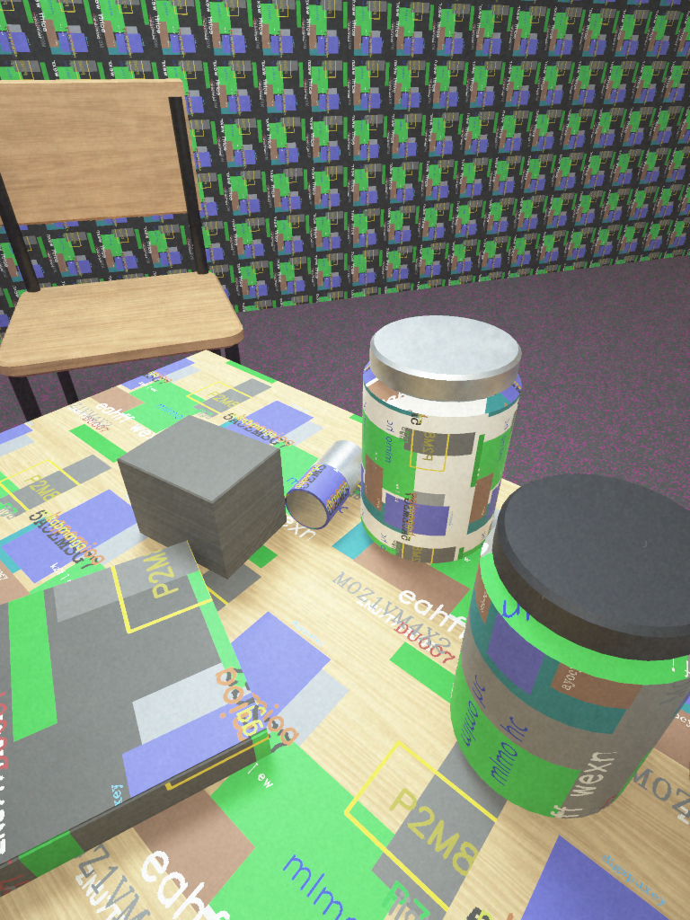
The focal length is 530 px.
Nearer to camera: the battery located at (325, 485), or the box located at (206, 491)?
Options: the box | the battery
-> the box
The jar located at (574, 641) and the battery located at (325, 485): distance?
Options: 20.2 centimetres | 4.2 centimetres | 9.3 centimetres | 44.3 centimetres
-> 20.2 centimetres
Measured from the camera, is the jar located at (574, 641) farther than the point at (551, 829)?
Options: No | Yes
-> No
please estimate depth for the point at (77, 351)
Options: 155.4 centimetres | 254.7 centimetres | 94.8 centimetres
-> 94.8 centimetres
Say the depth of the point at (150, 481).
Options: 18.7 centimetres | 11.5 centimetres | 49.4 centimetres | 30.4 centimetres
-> 30.4 centimetres
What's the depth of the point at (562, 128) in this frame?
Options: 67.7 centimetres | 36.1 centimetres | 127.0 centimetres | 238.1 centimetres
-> 238.1 centimetres
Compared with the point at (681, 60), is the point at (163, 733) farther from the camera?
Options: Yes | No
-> No
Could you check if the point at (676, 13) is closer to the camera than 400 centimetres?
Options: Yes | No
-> Yes
